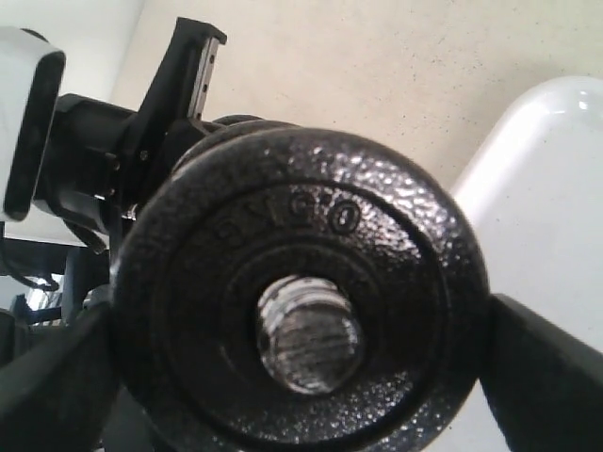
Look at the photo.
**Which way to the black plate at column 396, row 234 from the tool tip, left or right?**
Right.

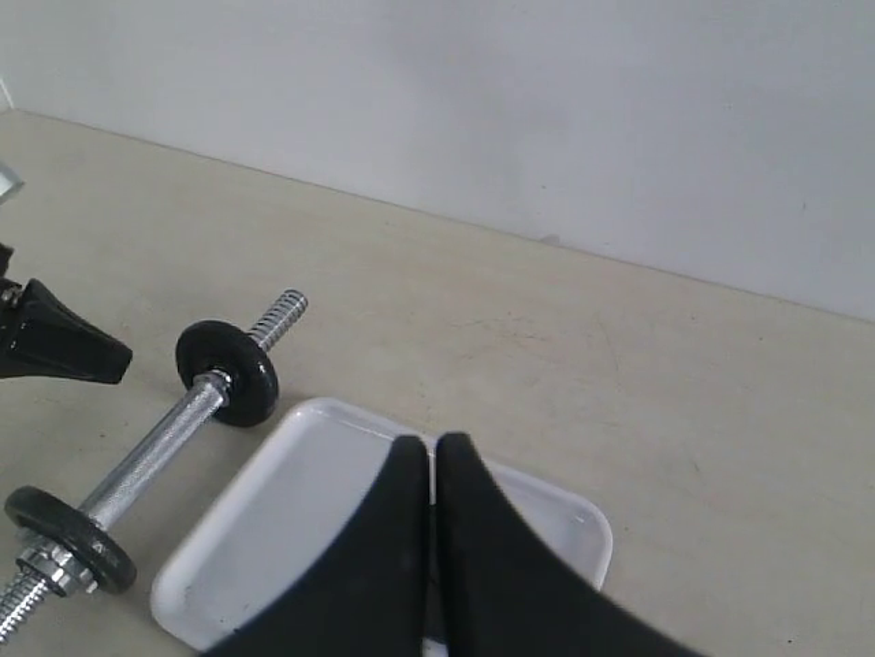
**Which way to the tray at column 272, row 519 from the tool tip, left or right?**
Left.

